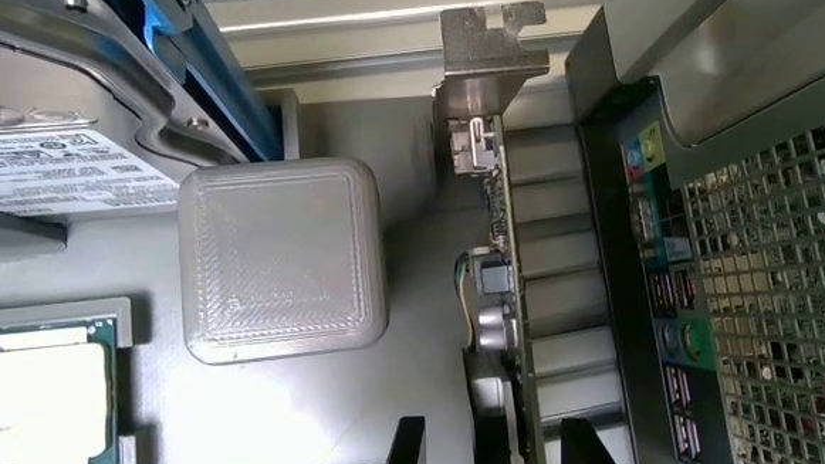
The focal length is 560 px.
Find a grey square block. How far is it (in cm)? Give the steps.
Pixel: (286, 261)
Opposite edges: (180, 269), (382, 251)
Span in pixels = sqrt((382 - 180)**2 + (269 - 251)**2) = 203 px
Real span ~ 2.9 cm
Distance from the camera = focal length * real span / span in pixels = 560 * 2.9 / 203 = 8.0 cm
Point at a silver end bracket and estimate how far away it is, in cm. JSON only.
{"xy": [490, 57], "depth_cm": 10.2}
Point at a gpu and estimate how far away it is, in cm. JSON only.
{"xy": [496, 302], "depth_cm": 14.2}
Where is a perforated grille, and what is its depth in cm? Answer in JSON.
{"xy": [810, 302], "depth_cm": 13.2}
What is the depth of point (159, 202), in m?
0.19
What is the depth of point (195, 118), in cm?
13.3
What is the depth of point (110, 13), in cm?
8.8
